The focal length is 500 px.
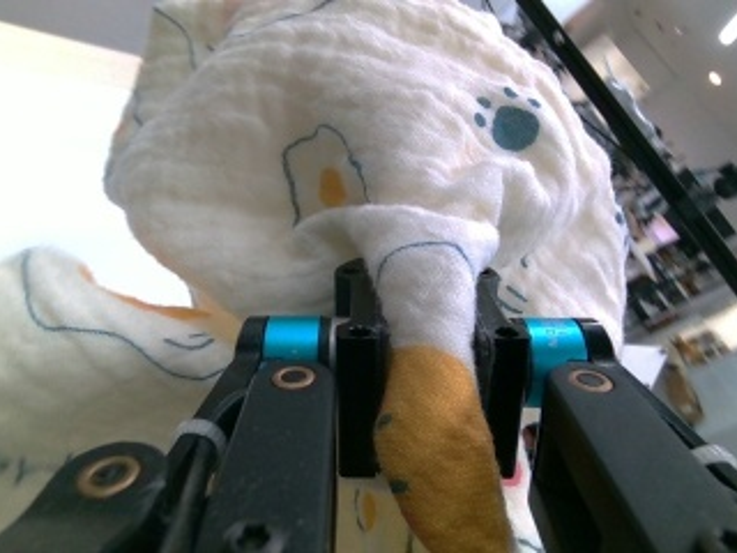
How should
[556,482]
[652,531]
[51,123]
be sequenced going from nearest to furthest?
[652,531] → [556,482] → [51,123]

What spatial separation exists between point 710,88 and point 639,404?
446.9 centimetres

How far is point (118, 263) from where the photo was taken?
326mm

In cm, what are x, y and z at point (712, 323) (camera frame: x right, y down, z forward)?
(289.9, 39.7, 420.6)

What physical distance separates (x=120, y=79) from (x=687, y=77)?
435.0 cm

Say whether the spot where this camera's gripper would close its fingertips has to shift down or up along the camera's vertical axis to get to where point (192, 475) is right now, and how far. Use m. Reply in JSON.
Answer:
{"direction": "down", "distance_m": 0.016}

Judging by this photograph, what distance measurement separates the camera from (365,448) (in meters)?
0.086

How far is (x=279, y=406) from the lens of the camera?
0.216ft

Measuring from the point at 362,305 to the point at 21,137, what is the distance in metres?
0.336

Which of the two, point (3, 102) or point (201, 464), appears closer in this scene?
point (201, 464)

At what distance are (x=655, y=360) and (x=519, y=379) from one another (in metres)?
0.445

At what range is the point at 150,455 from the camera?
0.058 meters

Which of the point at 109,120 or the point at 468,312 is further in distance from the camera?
the point at 109,120

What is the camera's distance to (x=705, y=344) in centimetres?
426.1

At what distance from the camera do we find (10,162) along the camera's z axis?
30.5 cm

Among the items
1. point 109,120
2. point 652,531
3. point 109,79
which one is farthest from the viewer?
point 109,79

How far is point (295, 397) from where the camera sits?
6.8cm

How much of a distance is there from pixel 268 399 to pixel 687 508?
0.161 ft

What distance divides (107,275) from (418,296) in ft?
0.938

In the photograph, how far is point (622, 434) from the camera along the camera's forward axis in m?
0.061

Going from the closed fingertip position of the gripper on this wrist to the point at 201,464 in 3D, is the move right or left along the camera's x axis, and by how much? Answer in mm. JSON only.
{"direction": "left", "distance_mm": 29}

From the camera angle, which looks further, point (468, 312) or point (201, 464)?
point (468, 312)

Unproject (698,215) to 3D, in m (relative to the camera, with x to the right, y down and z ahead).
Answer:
(0.671, -0.124, 1.014)

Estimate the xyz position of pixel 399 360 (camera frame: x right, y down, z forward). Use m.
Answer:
(0.005, 0.014, 0.083)

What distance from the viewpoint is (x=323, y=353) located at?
0.274 ft

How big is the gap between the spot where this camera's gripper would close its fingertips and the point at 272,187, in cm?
4.2

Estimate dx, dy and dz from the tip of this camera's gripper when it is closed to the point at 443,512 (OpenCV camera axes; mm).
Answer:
(2, 27, -42)
